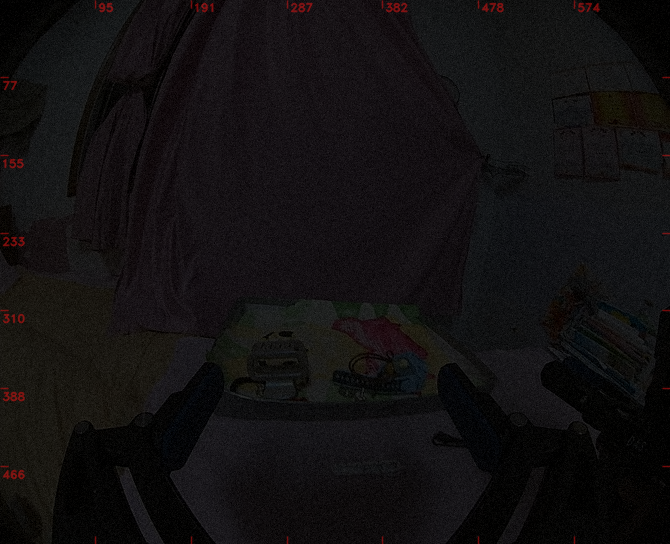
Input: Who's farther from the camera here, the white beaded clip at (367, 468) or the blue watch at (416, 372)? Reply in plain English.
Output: Checking the white beaded clip at (367, 468) against the blue watch at (416, 372), the farther from the camera turns out to be the blue watch.
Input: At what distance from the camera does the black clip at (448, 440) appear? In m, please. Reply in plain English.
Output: The camera sees the black clip at (448, 440) at a depth of 0.213 m.
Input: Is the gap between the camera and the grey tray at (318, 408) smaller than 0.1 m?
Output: Nope
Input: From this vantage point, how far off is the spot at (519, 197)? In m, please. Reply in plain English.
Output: Along the camera's viewing axis, the spot at (519, 197) is 1.059 m out.
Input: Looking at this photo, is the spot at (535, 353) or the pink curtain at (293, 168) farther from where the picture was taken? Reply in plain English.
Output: Comparing the pink curtain at (293, 168) and the spot at (535, 353), the more distant object is the pink curtain at (293, 168).
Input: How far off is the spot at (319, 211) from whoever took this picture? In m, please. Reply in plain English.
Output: In camera coordinates, the spot at (319, 211) has a depth of 0.993 m.
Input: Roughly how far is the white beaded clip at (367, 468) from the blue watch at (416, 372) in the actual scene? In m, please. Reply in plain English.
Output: The actual distance between the white beaded clip at (367, 468) and the blue watch at (416, 372) is close to 0.130 m.
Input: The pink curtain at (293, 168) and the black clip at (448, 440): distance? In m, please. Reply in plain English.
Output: From the pink curtain at (293, 168) to the black clip at (448, 440) it is 0.993 m.
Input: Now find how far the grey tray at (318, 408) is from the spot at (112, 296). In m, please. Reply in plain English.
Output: The Euclidean distance from the spot at (112, 296) to the grey tray at (318, 408) measures 1.272 m.
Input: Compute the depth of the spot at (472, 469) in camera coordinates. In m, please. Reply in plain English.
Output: The spot at (472, 469) appears at a camera distance of 0.179 m.
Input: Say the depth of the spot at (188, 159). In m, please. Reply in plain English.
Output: Looking through the camera, the spot at (188, 159) is about 0.771 m away.
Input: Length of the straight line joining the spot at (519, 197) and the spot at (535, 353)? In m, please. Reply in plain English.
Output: The spot at (519, 197) and the spot at (535, 353) are 1.065 m apart.
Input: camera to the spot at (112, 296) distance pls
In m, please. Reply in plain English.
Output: The picture puts the spot at (112, 296) at a depth of 0.920 m.
